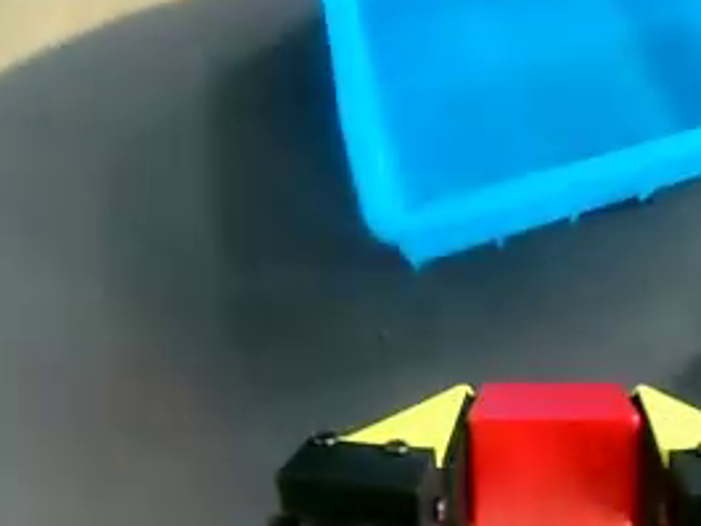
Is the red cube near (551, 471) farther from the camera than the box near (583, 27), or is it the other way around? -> box
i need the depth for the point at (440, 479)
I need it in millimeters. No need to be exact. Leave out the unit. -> 85
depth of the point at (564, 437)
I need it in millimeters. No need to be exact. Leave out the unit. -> 91
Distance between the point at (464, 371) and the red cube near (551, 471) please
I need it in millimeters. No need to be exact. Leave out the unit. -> 140
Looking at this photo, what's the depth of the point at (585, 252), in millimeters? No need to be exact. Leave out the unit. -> 227
